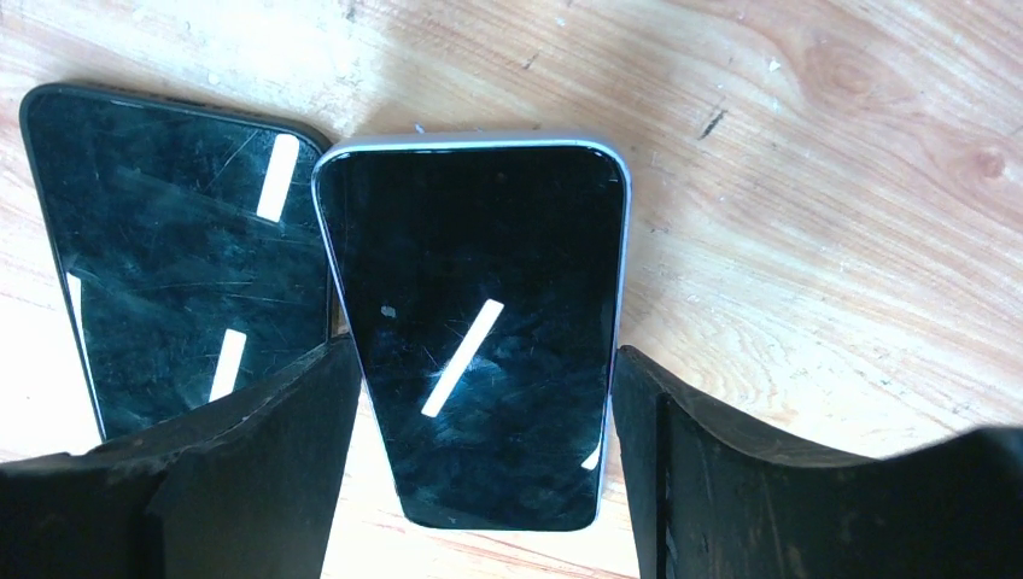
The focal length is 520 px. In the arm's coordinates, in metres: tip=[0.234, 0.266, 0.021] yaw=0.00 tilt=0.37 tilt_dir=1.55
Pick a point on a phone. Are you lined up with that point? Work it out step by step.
Phone: at (474, 222)
Going straight down, the gripper lands at: (485, 349)
Gap right in the picture: about -0.001 m
Gap up in the picture: about 0.044 m
Picture right, in the arm's axes = (cos(yaw), sin(yaw)) = (cos(0.00), sin(0.00)) = (1.000, 0.000)
Picture up, in the arm's axes = (-sin(yaw), cos(yaw)) = (0.000, 1.000)
Move = gap right * picture right + gap up * picture up = -0.001 * (1.000, 0.000) + 0.044 * (0.000, 1.000) = (-0.001, 0.044) m
Target = tip + move = (0.234, 0.266) + (-0.001, 0.044) = (0.233, 0.310) m
Length of the move = sqrt((-0.001)^2 + 0.044^2) = 0.044 m
Lined up (within 0.02 m)? 0.044 >= 0.02, so no
